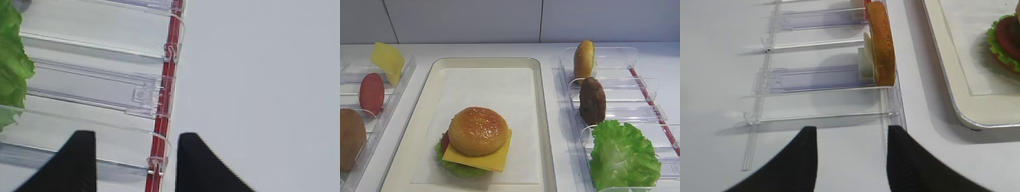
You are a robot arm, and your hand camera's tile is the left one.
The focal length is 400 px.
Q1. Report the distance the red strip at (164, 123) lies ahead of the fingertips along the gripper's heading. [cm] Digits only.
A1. 17.9

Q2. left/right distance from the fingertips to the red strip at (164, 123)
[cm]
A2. 2.0 to the right

